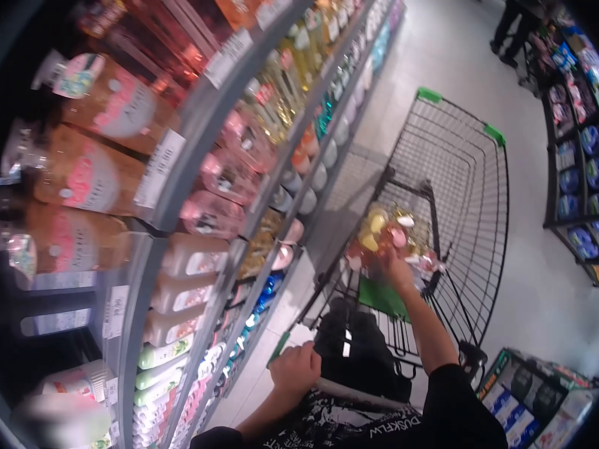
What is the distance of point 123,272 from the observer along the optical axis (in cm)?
27.6

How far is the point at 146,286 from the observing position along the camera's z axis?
27.8cm

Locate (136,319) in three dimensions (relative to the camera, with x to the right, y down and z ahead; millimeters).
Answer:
(-247, 144, 264)

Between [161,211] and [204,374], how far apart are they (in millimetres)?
899

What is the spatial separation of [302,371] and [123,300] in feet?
1.01

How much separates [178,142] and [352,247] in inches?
24.95

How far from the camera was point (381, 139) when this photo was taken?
4.325 feet

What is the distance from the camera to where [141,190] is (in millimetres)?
222

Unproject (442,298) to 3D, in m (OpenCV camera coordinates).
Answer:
(0.533, 0.272, 0.700)

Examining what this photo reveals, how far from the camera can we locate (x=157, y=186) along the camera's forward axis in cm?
24.7

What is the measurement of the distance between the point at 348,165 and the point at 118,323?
1.29m

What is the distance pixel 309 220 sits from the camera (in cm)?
119.3

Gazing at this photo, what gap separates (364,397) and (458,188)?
0.83 m

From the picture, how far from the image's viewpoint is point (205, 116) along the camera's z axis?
0.26 meters

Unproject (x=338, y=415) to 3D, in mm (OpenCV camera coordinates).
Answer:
(71, 324, 286)

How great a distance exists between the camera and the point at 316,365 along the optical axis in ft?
1.19

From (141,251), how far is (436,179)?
3.164ft

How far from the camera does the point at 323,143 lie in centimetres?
92.3
